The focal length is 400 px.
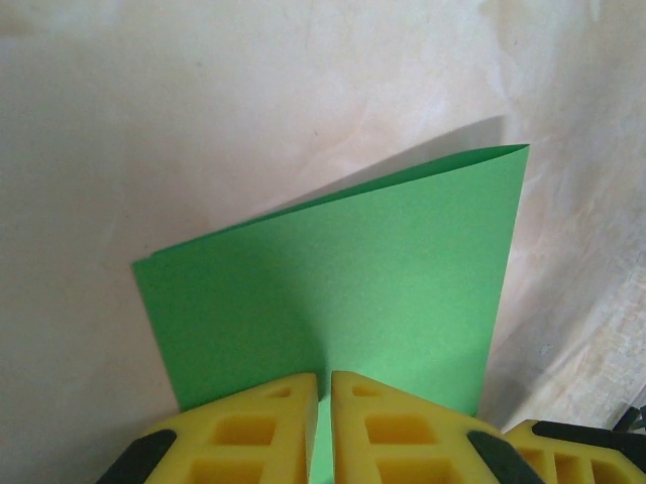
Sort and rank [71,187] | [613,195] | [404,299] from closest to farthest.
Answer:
1. [71,187]
2. [404,299]
3. [613,195]

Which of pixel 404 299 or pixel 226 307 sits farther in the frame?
pixel 404 299

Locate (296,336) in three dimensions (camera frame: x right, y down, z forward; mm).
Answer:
(-4, 19, 83)

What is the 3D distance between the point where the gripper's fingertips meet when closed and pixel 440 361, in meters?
0.048

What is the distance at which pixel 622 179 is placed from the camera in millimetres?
185

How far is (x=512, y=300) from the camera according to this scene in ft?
0.489

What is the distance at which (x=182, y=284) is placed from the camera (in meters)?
0.064

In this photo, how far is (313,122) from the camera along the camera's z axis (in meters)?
0.071

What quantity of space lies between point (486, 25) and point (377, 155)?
0.043 metres

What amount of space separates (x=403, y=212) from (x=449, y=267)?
0.029m

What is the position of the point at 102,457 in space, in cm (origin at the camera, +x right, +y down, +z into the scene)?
(-3.6, 3.6, 6.6)

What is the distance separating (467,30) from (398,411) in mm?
83

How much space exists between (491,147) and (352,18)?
5.7cm

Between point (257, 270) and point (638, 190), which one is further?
point (638, 190)

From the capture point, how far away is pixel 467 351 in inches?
5.23

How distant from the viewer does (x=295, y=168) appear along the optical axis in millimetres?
72

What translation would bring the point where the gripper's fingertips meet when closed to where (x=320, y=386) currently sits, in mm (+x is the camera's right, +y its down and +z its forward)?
(0, -1, 0)

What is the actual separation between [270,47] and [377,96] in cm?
2.5

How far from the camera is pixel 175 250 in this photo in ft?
0.204

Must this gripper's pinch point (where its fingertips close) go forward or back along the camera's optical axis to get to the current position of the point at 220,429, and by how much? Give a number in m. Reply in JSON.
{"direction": "back", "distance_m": 0.024}

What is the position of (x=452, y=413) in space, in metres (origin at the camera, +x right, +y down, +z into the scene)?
(0.024, 0.030, 0.071)

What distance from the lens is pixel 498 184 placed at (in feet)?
0.354

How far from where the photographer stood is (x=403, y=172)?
0.291 ft

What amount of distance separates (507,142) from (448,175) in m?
0.032

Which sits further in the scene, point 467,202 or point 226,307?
point 467,202

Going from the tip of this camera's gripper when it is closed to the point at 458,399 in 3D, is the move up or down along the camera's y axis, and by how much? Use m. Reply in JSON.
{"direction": "down", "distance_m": 0.021}

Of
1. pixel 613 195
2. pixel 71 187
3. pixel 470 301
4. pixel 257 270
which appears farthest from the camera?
pixel 613 195
